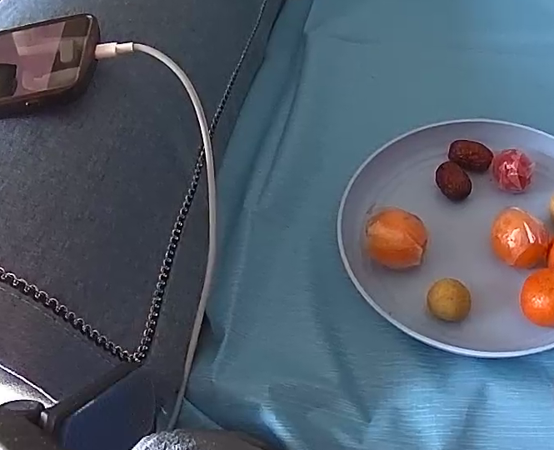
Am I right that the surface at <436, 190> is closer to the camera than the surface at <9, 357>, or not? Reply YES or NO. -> NO
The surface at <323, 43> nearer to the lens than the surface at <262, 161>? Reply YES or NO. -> NO
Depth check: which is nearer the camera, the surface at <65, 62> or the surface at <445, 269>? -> the surface at <65, 62>
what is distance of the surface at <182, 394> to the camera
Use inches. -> 14.3 inches
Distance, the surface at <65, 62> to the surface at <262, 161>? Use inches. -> 7.3 inches
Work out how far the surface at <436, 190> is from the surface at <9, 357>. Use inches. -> 12.0 inches
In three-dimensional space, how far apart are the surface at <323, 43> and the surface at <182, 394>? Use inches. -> 14.0 inches
